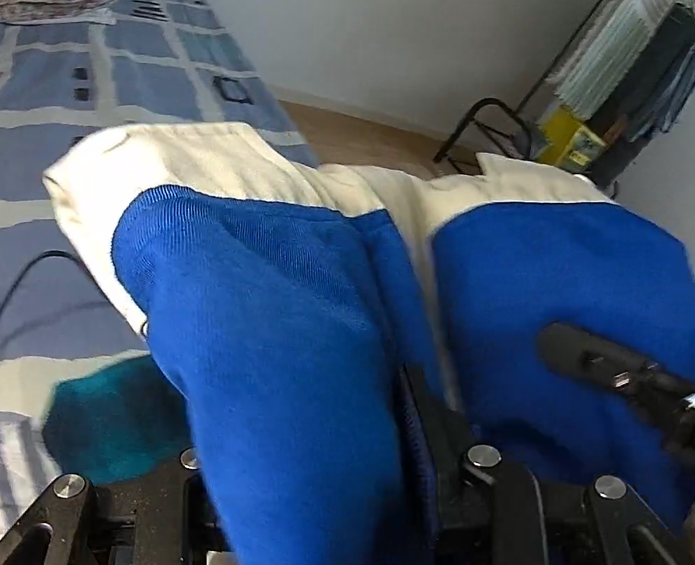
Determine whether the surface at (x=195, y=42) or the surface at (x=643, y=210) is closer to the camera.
the surface at (x=195, y=42)
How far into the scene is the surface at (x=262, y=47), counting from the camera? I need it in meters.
1.231m
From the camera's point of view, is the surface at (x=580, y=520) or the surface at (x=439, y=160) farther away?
the surface at (x=439, y=160)
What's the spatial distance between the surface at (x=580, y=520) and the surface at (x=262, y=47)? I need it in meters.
1.452m
